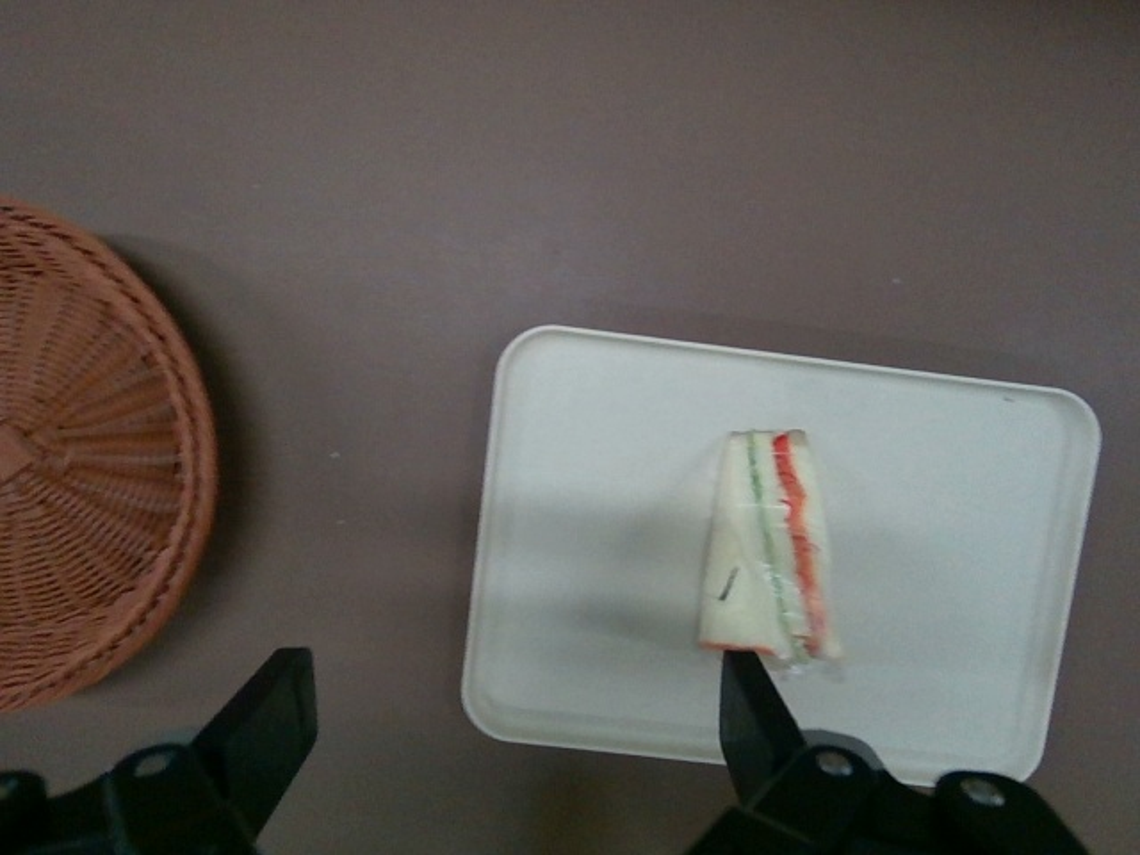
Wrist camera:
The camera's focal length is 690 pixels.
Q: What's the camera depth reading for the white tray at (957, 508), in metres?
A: 0.441 m
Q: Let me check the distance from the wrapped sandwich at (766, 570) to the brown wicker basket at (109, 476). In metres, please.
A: 0.402 m
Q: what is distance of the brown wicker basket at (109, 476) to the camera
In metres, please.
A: 0.423 m
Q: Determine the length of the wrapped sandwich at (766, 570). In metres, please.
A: 0.135 m
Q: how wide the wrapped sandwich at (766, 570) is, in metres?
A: 0.071 m
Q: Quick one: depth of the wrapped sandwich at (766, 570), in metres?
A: 0.402 m
